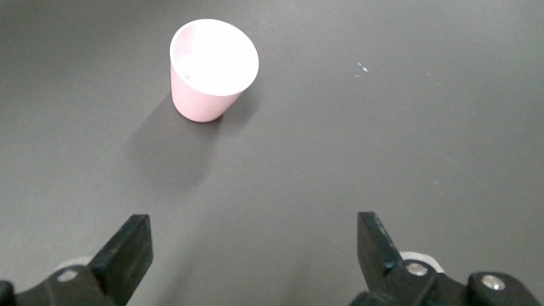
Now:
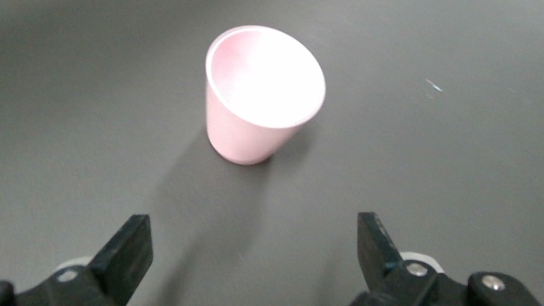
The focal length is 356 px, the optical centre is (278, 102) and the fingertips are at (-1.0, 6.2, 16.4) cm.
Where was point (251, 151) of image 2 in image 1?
[204, 113]
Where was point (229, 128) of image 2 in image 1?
[186, 96]
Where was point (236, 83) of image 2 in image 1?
[193, 63]
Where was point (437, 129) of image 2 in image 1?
[359, 102]
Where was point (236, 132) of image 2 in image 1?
[192, 99]
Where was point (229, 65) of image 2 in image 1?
[188, 49]
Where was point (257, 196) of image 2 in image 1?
[208, 146]
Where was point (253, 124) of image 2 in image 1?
[204, 93]
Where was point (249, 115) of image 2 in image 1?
[202, 87]
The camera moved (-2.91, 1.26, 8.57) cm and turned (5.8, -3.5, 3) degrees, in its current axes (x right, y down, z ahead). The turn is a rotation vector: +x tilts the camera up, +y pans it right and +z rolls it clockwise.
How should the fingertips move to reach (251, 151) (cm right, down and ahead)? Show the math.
Same point in image 1: (204, 113)
Lens distortion: small, but the point shifts too little to triangulate reliably
Estimated depth ≈ 24.2 cm
Right of the camera = (x - centre x) × depth / focal length = (251 - 278) × 24.2 / 356 = -1.8 cm
Down from the camera = (y - centre y) × depth / focal length = (151 - 102) × 24.2 / 356 = 3.3 cm
From the fingertips = (right, down, depth) - fingertips = (-1.8, 3.3, 24.2) - (-1.0, 6.2, 16.4) = (-0.8, -2.9, 7.8) cm
Is that point where the fingertips would close? no
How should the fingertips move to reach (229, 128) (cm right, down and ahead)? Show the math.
Same point in image 1: (186, 96)
Lens distortion: small
Corrected for the turn = (186, 96) rotated by (-5.8, 3.5, -3) degrees = (209, 136)
Disparity in x = 209 - 229 = -20 px
Pixels from centre = 209 - 278 = -69 px
Depth = (focal length × move right - pixels from centre × move ahead) / disparity = (356 × (-2.91) - (-69) × 8.57) / (-20) = (-1035.96 - (-591.33)) / (-20) = -444.63 / (-20) = 22.2 cm
Right of the camera = (x - centre x) × depth / focal length = (229 - 278) × 22.2 / 356 = -3.1 cm
Down from the camera = (y - centre y) × depth / focal length = (128 - 102) × 22.2 / 356 = 1.6 cm
From the fingertips = (right, down, depth) - fingertips = (-3.1, 1.6, 22.2) - (-1.0, 6.2, 16.4) = (-2.1, -4.6, 5.8) cm
Is that point where the fingertips would close? no
